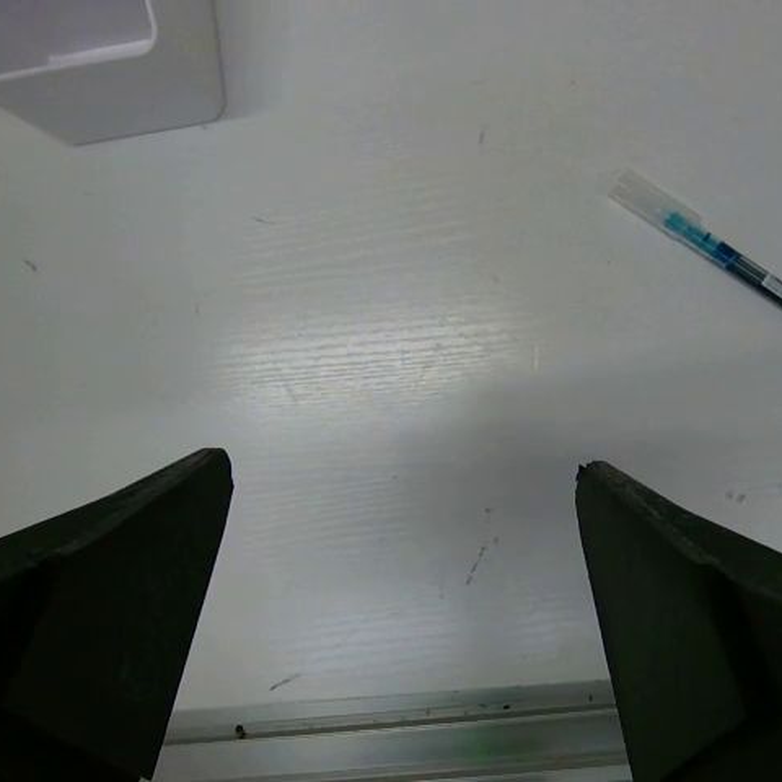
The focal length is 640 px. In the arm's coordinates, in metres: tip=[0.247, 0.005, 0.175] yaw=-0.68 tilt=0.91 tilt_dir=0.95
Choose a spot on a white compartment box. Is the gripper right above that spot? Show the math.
White compartment box: at (87, 69)
Where the gripper would land: (443, 439)
Offset right in the image: about -0.141 m
Offset up in the image: about 0.152 m
Image right, in the arm's axes = (cos(yaw), sin(yaw)) = (cos(-0.68), sin(-0.68)) = (0.778, -0.629)
Image up, in the arm's axes = (-sin(yaw), cos(yaw)) = (0.629, 0.778)
Move = offset right * image right + offset up * image up = -0.141 * (0.778, -0.629) + 0.152 * (0.629, 0.778) = (-0.014, 0.207) m
Target = tip + move = (0.247, 0.005) + (-0.014, 0.207) = (0.233, 0.212) m
Length of the move = sqrt((-0.014)^2 + 0.207^2) = 0.207 m
Lined up (within 0.02 m)? 0.207 >= 0.02, so no
